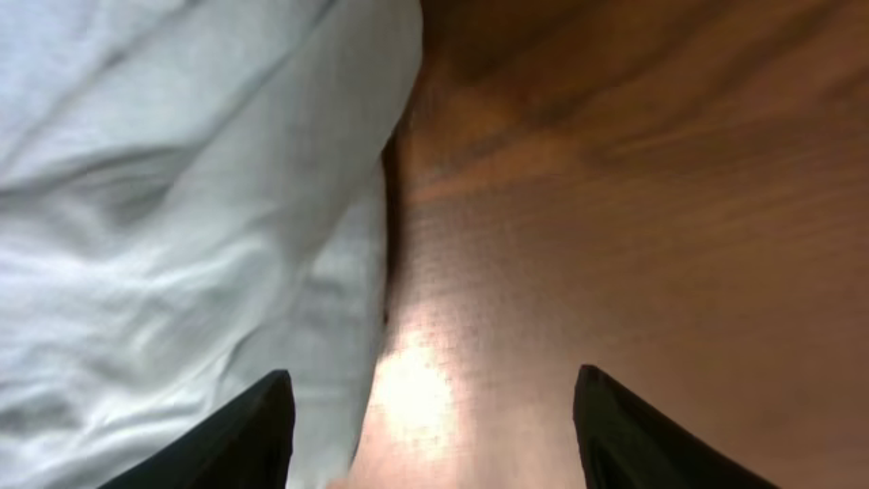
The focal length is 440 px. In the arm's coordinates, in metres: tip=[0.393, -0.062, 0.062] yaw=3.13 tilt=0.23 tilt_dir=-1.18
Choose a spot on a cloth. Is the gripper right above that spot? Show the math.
Cloth: pixel (200, 113)
Spot straight below the gripper: (448, 295)
Error right in the picture ≈ -0.092 m
Error up in the picture ≈ 0.066 m
Picture right, in the arm's axes = (cos(yaw), sin(yaw)) = (cos(3.13), sin(3.13)) = (-1.000, 0.012)
Picture up, in the arm's axes = (-sin(yaw), cos(yaw)) = (-0.012, -1.000)
Move = error right × picture right + error up × picture up = -0.092 × (-1.000, 0.012) + 0.066 × (-0.012, -1.000) = (0.091, -0.067) m
Goal = tip + move = (0.393, -0.062) + (0.091, -0.067) = (0.484, -0.129) m
Distance to move = √(0.091² + (-0.067)²) = 0.113 m
Lined up (within 0.02 m)? 0.113 ≥ 0.02, so no
